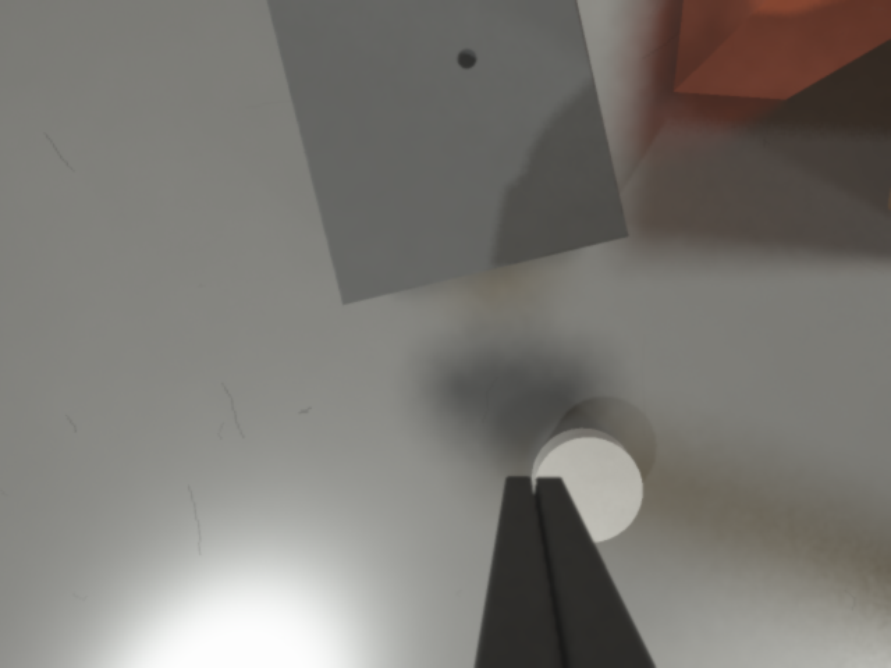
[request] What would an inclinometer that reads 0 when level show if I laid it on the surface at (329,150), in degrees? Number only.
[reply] 0
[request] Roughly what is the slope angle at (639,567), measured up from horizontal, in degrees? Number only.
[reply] 0
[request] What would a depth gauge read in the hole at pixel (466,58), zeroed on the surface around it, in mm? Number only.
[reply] 4
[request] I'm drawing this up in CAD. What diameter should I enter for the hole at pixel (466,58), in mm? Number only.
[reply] 4
